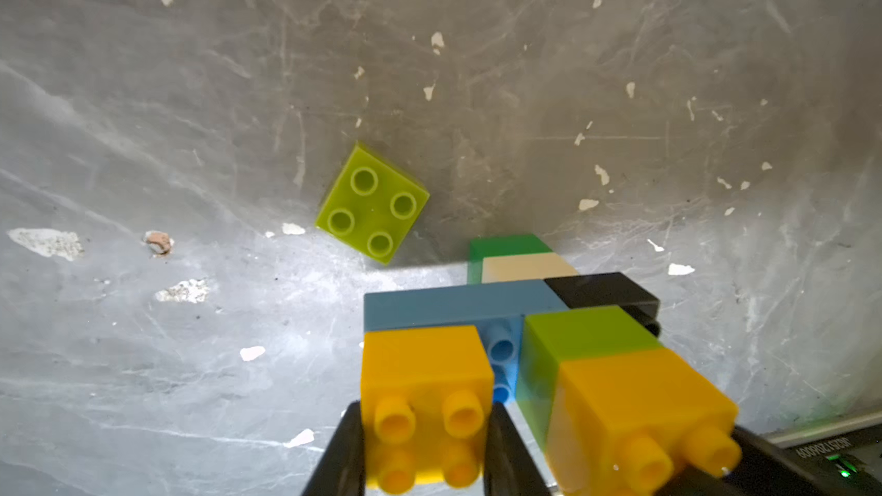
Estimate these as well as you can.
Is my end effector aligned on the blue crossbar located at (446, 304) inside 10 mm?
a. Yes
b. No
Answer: b. No
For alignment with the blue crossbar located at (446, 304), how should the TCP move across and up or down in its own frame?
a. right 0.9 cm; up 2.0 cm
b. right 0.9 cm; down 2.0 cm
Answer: a. right 0.9 cm; up 2.0 cm
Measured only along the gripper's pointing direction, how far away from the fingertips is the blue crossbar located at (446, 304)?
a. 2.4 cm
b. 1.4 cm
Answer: a. 2.4 cm
